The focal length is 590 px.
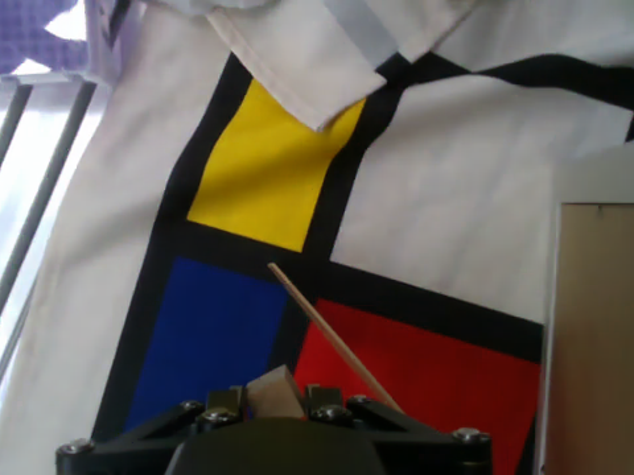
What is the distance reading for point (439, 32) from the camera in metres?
0.40

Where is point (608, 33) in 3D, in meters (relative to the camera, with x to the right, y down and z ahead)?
(0.194, -0.136, 0.410)

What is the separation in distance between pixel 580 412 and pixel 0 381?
37.0cm

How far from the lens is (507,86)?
0.40m

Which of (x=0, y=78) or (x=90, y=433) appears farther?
(x=90, y=433)

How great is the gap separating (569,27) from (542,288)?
6.96 inches

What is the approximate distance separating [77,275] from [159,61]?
0.512 feet

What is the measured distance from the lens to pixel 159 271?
0.41 metres

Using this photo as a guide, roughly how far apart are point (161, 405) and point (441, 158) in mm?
257

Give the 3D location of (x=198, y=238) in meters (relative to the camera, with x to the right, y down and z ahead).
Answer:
(-0.081, 0.000, 0.407)

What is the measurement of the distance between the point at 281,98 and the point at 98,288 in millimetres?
180

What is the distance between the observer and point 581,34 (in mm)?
410

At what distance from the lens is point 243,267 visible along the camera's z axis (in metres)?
0.41

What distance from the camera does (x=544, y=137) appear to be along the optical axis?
1.352 ft

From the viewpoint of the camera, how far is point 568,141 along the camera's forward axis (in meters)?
0.41

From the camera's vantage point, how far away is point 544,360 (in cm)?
41.5

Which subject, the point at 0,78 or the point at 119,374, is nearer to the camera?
the point at 0,78

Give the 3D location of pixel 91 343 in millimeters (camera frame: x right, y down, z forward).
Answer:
(-156, 74, 407)

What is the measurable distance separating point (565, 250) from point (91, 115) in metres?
0.32

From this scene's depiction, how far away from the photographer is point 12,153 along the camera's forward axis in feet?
1.32

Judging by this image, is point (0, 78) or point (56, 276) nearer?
point (0, 78)
